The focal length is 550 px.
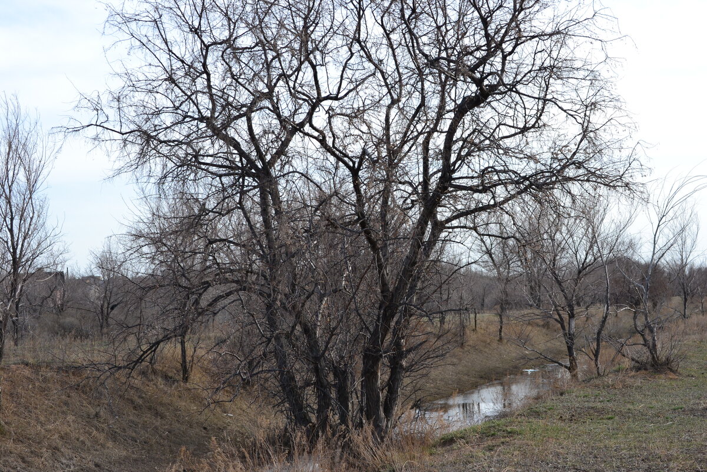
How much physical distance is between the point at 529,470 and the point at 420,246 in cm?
327

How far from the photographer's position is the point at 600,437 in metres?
8.28

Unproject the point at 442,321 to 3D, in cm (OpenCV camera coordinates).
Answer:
(188, 180, 1172)

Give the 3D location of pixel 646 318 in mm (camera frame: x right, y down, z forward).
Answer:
(8071, 2279, 15227)

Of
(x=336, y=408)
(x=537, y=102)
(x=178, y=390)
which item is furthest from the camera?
(x=178, y=390)

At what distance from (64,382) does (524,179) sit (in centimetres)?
1351

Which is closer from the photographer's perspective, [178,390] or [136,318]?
[136,318]

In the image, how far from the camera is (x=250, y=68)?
8.33 metres

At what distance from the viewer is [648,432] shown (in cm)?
828

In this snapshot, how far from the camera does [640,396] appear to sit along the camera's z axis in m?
12.1

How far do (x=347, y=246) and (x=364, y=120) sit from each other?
195 centimetres

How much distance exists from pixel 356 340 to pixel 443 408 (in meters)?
10.4

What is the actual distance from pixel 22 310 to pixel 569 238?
58.1 ft

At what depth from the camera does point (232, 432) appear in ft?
53.4

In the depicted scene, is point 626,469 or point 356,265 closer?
point 626,469

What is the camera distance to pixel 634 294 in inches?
1129

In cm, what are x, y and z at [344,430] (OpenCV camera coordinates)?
(-15, 321, 915)

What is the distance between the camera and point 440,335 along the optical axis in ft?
33.2

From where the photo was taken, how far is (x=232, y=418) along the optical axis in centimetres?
1739

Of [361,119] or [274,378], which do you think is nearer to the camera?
[361,119]

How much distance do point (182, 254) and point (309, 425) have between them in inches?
140

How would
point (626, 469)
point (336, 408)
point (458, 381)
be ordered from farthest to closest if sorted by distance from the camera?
point (458, 381) → point (336, 408) → point (626, 469)

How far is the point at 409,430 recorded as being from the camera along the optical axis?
9852 mm
